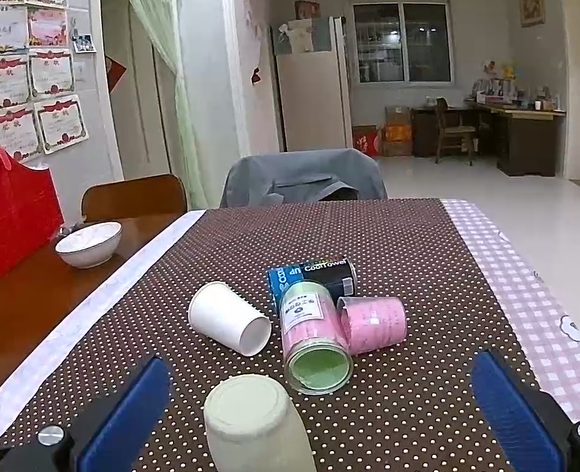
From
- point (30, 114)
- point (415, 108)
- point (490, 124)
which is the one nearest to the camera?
point (30, 114)

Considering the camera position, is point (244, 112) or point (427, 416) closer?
point (427, 416)

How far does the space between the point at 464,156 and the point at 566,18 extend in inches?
88.52

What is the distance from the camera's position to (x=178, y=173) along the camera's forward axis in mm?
2604

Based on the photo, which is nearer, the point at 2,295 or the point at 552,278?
the point at 2,295

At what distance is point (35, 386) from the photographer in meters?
0.396

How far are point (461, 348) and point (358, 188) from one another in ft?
2.613

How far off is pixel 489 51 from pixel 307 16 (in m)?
2.560

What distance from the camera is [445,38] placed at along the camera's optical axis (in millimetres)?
4336

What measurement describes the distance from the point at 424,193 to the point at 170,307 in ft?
9.871

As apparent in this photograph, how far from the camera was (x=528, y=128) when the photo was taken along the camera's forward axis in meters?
3.253

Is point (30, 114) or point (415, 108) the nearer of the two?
point (30, 114)

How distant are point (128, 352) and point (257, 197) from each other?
0.793 meters

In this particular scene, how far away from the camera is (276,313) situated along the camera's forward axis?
51.9cm

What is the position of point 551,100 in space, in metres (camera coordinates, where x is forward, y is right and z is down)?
(3.280, 2.857, -1.544)

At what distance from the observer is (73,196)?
1391 mm

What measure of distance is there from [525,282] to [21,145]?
150.2 cm

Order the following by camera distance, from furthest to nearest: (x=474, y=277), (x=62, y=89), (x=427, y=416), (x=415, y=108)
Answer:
(x=415, y=108), (x=62, y=89), (x=474, y=277), (x=427, y=416)

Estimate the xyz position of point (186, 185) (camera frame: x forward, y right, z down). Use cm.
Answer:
(263.6, -74.2, -36.6)

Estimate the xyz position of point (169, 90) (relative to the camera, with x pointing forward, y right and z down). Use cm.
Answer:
(238.7, -83.9, -99.7)

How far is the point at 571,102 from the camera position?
293.4 centimetres

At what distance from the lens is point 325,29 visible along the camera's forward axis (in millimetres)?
3546

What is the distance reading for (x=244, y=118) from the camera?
2503mm
